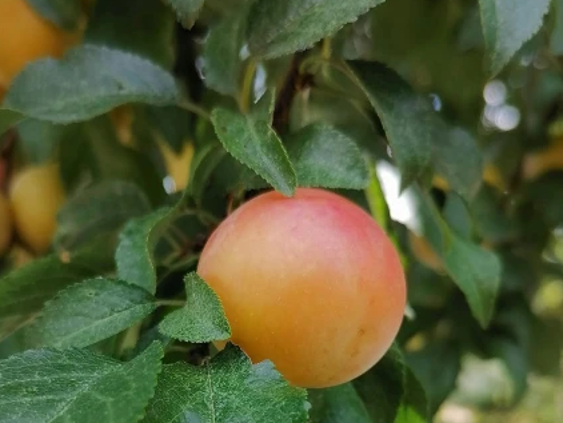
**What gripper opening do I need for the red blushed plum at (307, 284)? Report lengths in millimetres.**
32 millimetres wide.

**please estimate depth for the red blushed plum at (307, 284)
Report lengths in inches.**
It's roughly 8.1 inches from the lens.

